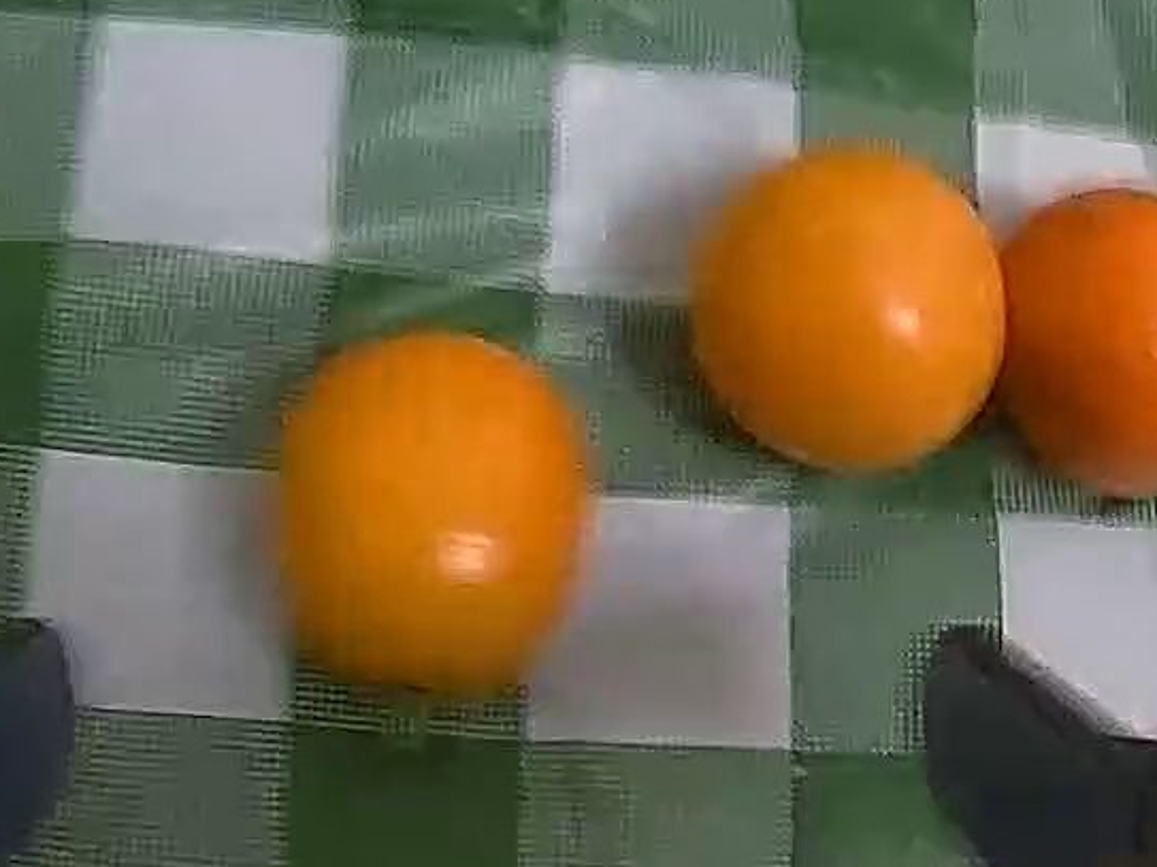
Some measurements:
If a zoomed-in crop is centered on the orange fruit at (853, 280) and I want it on the orange tomato at (1138, 367) instead, which way do I slide the crop, right or left?
1) left
2) right
=> 2)
Which side edge of the image is the orange fruit at (853, 280) close to, left or right?
1) right
2) left
=> 1)
